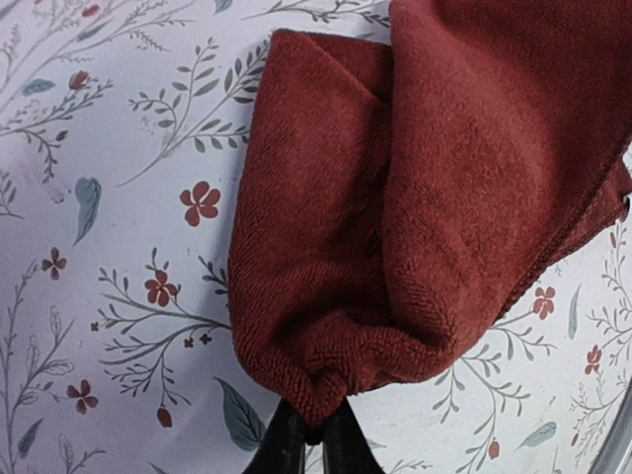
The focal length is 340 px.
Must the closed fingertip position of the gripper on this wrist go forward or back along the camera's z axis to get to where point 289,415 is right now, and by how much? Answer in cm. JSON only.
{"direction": "back", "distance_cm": 1.7}

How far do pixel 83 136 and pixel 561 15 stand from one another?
259 millimetres

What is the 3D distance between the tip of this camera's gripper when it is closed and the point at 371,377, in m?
0.019

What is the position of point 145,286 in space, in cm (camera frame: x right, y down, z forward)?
(-6.2, 2.0, 11.4)

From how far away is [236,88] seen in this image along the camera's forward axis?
13.5 cm

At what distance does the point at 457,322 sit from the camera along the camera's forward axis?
98mm

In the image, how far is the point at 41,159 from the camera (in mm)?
115

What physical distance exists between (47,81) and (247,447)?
192 millimetres

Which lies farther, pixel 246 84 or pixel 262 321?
pixel 246 84

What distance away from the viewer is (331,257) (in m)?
0.119

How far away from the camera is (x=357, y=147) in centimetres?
12.7

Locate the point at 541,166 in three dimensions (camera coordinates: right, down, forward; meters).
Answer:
(0.106, -0.031, 0.130)

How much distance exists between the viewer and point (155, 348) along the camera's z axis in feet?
0.362

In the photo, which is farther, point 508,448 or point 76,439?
point 508,448

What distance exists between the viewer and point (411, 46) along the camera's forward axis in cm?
12.6

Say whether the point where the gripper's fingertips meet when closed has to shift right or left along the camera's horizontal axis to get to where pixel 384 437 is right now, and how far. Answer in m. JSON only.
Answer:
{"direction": "right", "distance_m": 0.029}

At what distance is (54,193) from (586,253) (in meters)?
0.274

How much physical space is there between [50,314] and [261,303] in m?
0.089

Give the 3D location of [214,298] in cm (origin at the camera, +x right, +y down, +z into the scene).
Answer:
(-3.6, 2.4, 11.8)

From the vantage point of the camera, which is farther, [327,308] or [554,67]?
[554,67]

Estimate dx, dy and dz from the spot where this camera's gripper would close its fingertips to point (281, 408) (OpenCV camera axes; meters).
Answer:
(-0.009, -0.005, -0.013)

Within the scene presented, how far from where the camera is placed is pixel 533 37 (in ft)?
0.449

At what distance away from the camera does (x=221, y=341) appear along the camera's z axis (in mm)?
115

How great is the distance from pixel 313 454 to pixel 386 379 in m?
0.048

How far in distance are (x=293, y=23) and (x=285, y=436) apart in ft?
0.563
